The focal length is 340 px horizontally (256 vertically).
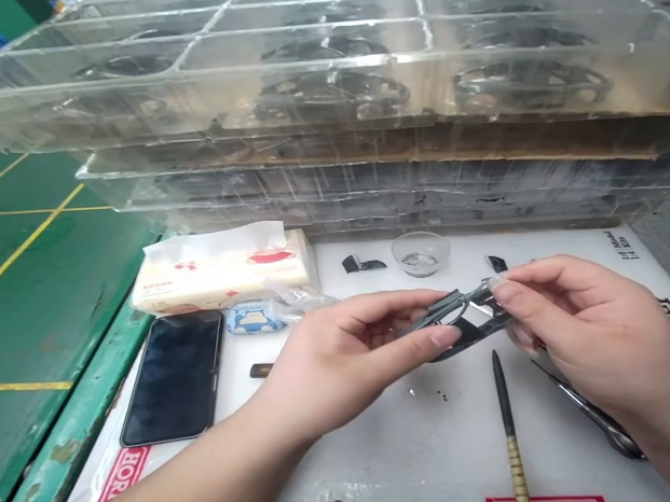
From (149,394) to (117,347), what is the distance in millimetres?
103

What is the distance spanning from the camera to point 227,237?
364 millimetres

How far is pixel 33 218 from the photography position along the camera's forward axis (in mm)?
639

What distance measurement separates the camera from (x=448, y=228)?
1.403ft

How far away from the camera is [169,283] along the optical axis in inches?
14.61

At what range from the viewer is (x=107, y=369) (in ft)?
1.295

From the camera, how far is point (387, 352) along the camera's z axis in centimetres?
19.6

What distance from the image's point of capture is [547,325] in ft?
0.611

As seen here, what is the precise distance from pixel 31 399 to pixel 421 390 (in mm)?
402

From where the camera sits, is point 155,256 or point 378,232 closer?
point 155,256

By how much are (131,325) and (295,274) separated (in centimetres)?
22.3

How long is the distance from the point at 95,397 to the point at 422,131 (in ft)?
1.503

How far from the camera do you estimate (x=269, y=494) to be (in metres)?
0.213

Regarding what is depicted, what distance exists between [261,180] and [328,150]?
0.076 metres

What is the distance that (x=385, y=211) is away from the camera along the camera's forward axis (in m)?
0.353

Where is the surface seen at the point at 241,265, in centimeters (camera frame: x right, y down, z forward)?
(-9.3, 2.1, 37.1)

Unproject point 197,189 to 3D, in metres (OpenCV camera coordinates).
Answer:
(-0.124, -0.076, 0.345)

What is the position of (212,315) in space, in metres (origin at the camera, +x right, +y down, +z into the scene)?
(-0.132, 0.096, 0.398)

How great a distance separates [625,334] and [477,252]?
0.806 feet
